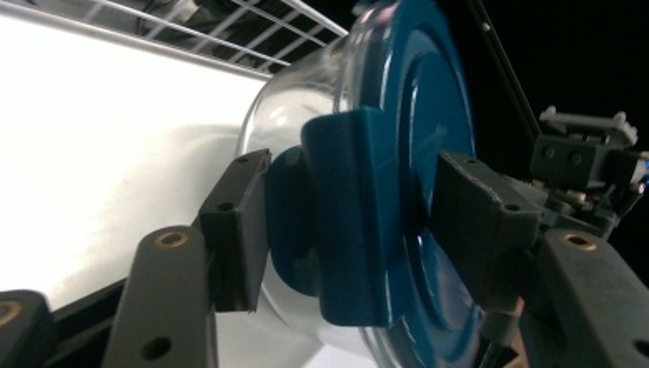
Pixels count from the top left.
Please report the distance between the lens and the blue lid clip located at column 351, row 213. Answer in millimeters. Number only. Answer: 97
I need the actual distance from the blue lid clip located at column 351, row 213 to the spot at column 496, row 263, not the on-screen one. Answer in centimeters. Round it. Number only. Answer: 4
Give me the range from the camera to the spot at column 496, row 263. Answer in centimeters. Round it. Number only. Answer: 8
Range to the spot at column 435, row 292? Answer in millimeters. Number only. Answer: 136
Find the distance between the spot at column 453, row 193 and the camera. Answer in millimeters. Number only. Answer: 101
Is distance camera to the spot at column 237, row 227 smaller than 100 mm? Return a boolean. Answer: true
